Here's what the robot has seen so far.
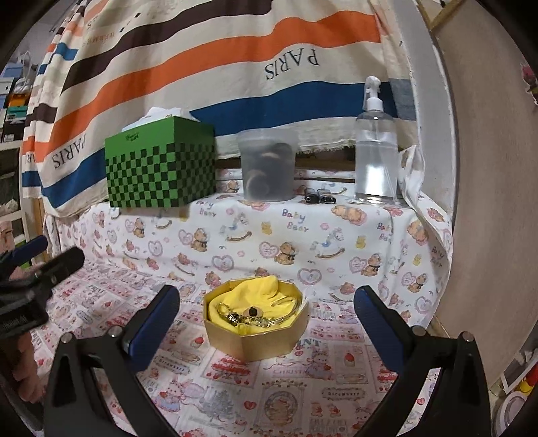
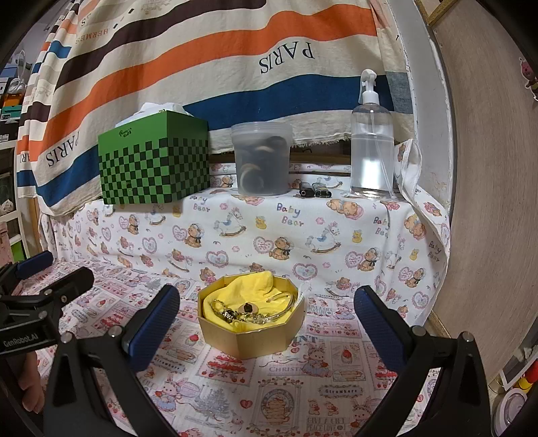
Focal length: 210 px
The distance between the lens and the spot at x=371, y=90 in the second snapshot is 0.234 meters.
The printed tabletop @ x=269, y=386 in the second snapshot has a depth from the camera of 0.147 meters.
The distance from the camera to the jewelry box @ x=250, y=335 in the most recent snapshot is 0.173 meters.
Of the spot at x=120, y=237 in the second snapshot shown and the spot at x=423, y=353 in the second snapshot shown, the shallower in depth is the spot at x=423, y=353 in the second snapshot shown.
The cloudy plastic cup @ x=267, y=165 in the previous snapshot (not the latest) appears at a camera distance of 0.279 meters.
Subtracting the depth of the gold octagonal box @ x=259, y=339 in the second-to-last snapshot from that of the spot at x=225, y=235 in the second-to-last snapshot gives 0.122 meters.
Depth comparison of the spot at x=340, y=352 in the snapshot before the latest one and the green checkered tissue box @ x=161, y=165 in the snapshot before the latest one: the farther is the green checkered tissue box @ x=161, y=165 in the snapshot before the latest one.
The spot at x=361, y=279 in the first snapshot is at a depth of 0.276 meters.
